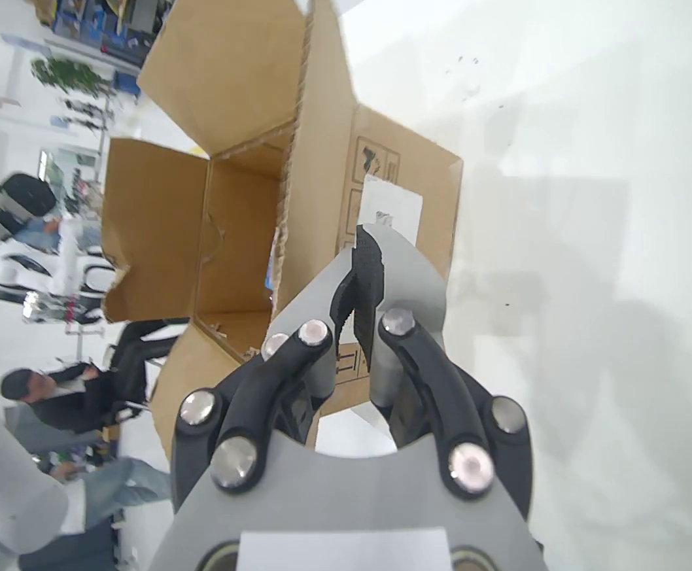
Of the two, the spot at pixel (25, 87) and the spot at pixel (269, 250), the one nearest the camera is the spot at pixel (269, 250).
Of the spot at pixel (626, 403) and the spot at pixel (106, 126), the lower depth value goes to the spot at pixel (626, 403).
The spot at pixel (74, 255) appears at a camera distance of 167.8 centimetres.
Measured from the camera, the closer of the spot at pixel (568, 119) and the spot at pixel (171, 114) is the spot at pixel (568, 119).
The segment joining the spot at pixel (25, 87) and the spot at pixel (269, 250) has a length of 641.6 centimetres.
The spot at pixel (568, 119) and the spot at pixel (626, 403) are 22.7 centimetres apart.
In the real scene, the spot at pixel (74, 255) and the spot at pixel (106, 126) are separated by 463.8 centimetres, point to point.
